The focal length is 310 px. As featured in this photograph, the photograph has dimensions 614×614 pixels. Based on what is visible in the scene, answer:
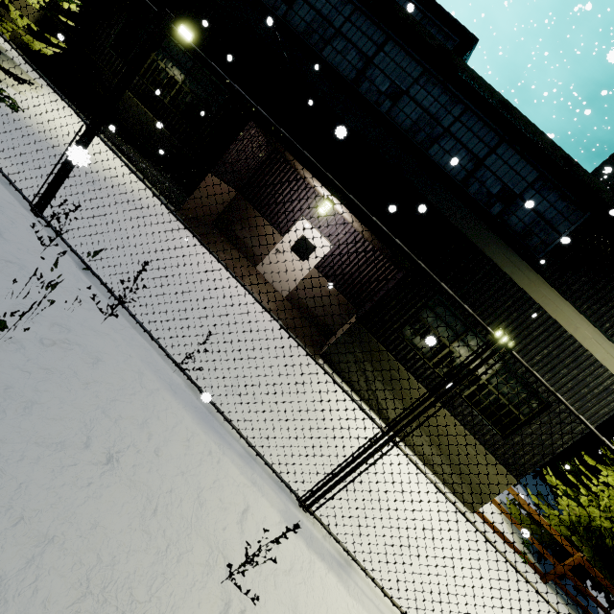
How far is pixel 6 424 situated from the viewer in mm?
2221

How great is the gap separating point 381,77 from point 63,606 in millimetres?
10437

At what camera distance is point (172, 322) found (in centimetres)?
473

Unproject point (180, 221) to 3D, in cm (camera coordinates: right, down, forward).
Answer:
(-156, -106, 380)

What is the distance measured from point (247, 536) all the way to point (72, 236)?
458 centimetres

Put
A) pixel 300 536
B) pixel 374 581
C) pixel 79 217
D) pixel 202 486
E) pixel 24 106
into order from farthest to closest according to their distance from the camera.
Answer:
pixel 24 106
pixel 79 217
pixel 374 581
pixel 300 536
pixel 202 486

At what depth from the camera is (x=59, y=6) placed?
9.35 metres

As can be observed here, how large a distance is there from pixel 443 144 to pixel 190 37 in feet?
24.7

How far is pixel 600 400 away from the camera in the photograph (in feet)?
24.9

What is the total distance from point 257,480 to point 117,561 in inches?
65.9

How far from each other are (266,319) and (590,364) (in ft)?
26.6

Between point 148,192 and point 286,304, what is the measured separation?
5232 mm

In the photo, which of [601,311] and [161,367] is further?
[601,311]

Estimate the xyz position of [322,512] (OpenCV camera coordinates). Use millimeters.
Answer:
(207, 2697, 4023)

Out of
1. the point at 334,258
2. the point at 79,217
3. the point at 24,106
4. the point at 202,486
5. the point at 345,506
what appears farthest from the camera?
the point at 334,258

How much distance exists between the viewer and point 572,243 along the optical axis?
7387mm

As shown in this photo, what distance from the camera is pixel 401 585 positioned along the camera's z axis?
4078mm

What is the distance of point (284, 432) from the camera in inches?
186

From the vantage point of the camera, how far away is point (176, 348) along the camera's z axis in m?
4.31

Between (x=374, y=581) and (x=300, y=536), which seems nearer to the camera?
(x=300, y=536)

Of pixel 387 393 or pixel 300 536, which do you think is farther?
pixel 387 393

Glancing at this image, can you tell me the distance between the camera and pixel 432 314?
27.2ft

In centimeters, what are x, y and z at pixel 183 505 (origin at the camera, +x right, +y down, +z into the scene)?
(-110, 177, 274)
